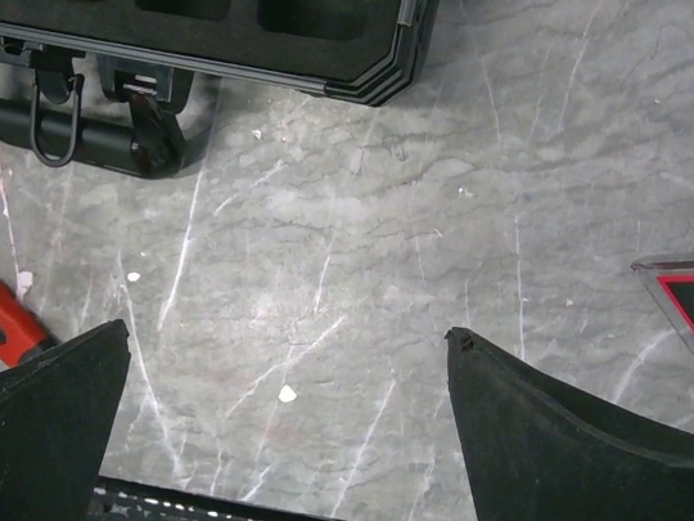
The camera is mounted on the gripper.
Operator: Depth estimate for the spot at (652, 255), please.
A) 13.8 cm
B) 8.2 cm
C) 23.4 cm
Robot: C) 23.4 cm
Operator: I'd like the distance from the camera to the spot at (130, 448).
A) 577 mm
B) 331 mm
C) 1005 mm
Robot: B) 331 mm
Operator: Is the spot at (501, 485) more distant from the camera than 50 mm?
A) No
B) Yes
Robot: B) Yes
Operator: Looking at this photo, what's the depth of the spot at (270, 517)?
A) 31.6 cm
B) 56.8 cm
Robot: A) 31.6 cm
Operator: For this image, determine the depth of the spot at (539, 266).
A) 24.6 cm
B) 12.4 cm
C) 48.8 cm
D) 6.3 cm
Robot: A) 24.6 cm
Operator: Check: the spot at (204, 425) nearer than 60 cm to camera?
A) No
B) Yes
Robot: B) Yes
